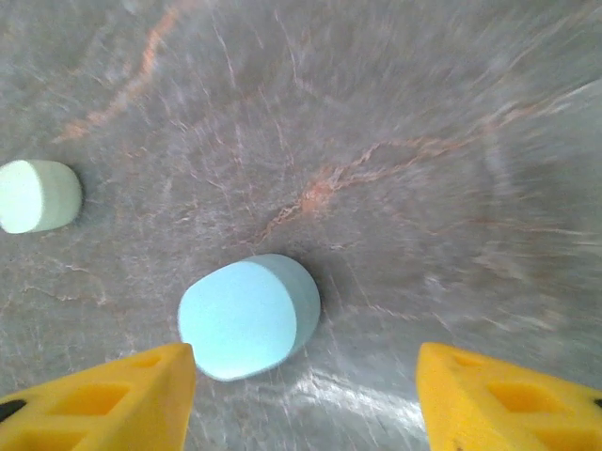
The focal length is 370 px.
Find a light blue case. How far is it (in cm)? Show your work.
Position in the image: (248, 315)
Edges: (227, 265), (273, 367)
Size in pixels = √((273 − 227)² + (367 − 265)²) = 112 px
Actual size ≈ 4.0 cm
Depth = focal length × actual size / size in pixels = 370 × 4.0 / 112 = 13.2 cm
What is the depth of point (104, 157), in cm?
20.3
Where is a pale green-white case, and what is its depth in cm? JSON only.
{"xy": [38, 195], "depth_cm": 19.5}
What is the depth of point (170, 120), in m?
0.175
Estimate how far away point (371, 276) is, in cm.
13.4
